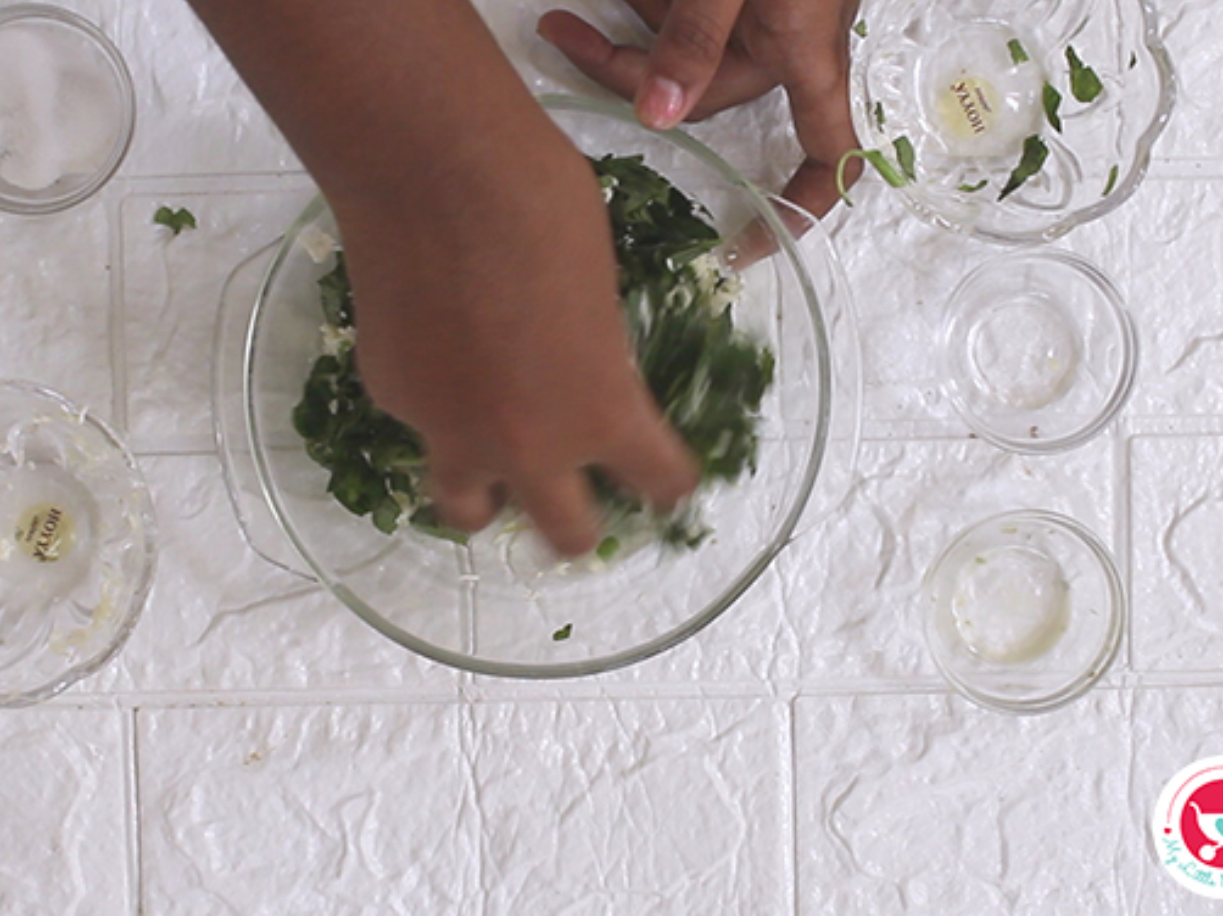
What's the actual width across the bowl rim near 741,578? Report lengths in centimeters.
20.5 centimeters

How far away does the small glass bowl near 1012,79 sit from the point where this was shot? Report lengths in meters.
0.708 meters

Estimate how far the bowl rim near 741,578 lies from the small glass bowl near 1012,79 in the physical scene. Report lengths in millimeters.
212 millimeters

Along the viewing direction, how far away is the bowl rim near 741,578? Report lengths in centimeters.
65.4 centimeters

